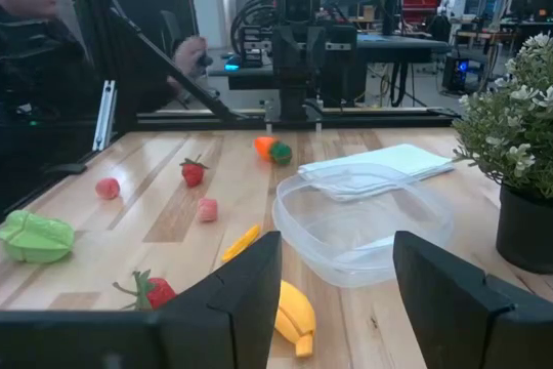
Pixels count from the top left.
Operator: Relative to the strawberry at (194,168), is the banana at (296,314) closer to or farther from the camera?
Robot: closer
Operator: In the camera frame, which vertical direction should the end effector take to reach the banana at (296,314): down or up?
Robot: down
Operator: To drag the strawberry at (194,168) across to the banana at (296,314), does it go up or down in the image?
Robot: down
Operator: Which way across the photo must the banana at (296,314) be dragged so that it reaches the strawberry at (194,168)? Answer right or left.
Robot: left
